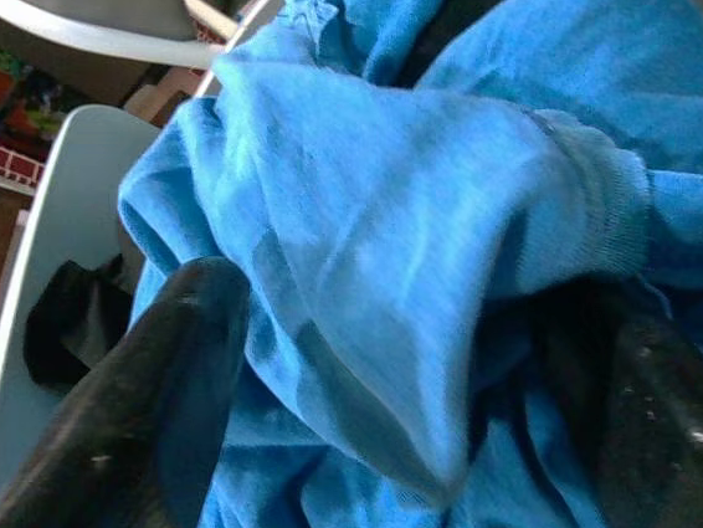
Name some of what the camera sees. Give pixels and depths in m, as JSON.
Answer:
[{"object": "shirt", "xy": [431, 239], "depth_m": 0.077}]

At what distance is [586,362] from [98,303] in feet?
0.89

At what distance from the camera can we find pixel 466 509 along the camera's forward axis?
9.4 centimetres

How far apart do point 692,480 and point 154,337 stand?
2.81 inches

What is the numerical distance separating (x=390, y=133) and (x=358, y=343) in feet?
0.12

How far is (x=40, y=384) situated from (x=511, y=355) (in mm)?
283

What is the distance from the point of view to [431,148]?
0.274 feet

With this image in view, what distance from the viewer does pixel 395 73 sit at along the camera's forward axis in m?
0.15

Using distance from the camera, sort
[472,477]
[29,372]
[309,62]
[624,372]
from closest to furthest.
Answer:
[624,372] < [472,477] < [309,62] < [29,372]

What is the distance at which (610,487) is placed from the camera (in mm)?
77

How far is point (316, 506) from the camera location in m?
0.12

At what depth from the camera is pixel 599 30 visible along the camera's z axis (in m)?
0.10

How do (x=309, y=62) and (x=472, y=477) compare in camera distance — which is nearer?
(x=472, y=477)

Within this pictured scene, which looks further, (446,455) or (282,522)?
(282,522)

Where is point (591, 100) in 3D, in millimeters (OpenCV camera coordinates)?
(46, -32, 95)

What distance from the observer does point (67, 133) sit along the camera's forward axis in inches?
14.78

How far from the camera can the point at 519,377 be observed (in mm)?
94

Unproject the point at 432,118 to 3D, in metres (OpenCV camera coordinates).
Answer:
(0.014, -0.025, 0.086)
